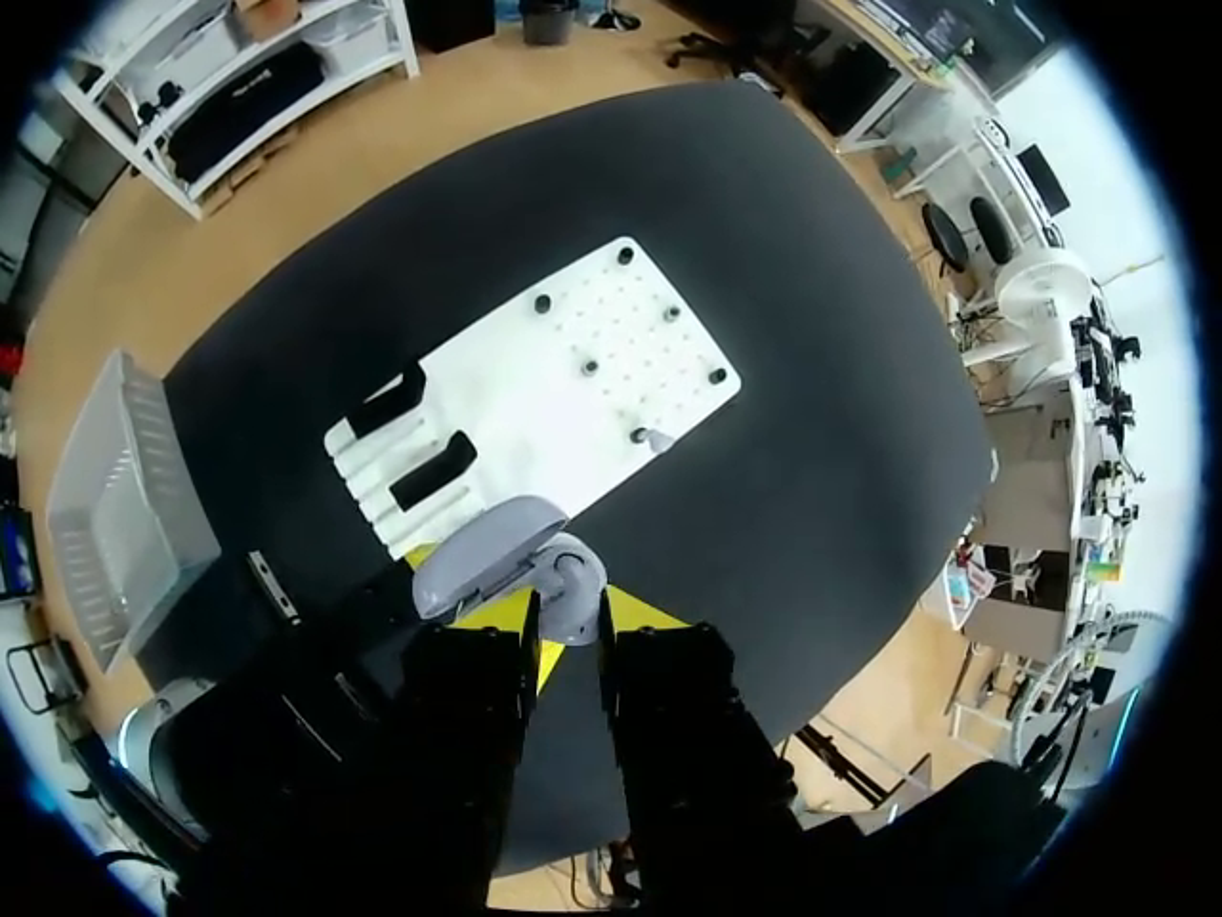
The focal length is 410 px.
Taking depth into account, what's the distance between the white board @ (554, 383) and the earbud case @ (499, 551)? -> 8.2 in
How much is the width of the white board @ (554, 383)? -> 6.3 in
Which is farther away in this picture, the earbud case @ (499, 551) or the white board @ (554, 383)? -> the white board
